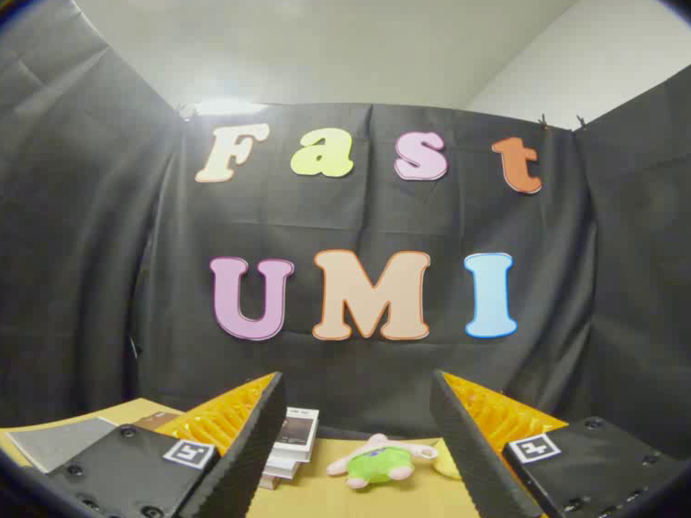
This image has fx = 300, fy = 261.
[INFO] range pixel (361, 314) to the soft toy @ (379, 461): 54.7 cm
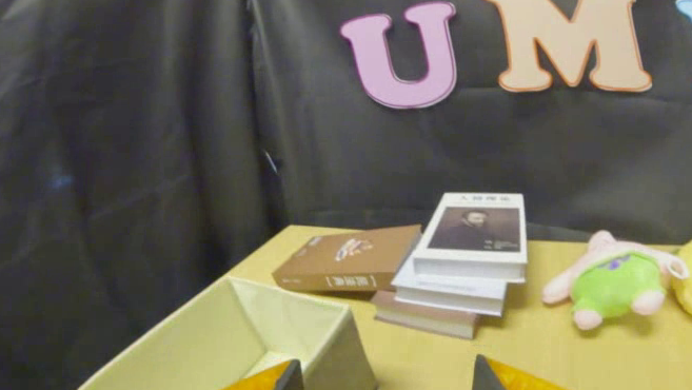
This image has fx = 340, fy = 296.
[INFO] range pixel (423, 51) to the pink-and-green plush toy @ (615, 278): 72.8 cm
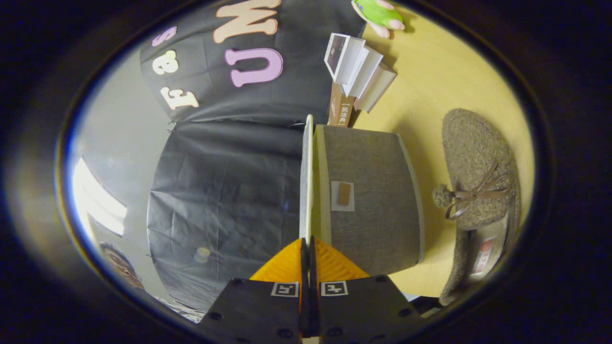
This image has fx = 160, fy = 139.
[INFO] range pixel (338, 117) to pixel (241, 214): 73.3 cm
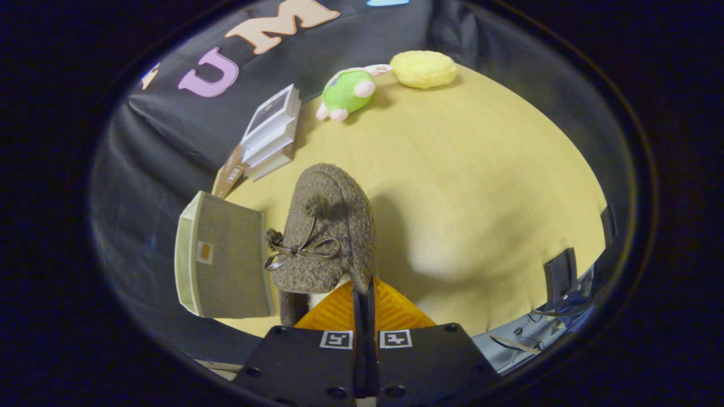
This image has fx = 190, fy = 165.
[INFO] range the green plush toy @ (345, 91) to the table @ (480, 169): 31.3 cm
